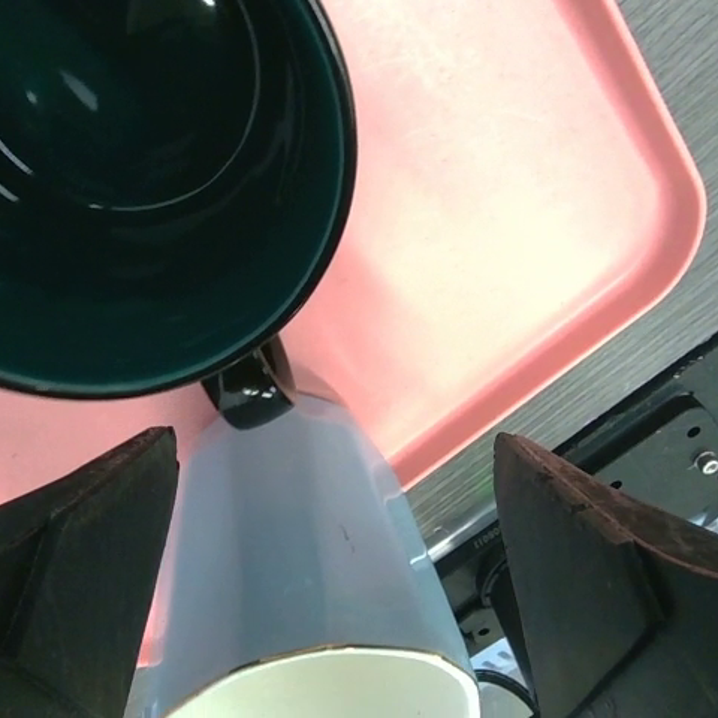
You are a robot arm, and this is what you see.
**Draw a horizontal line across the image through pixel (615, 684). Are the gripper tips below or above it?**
Above.

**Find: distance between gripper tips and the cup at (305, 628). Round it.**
Roughly 4cm.

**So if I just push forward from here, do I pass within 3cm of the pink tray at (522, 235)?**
No.

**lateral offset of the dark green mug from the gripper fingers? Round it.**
Left by 8cm.

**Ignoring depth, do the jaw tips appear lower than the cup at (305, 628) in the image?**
No.

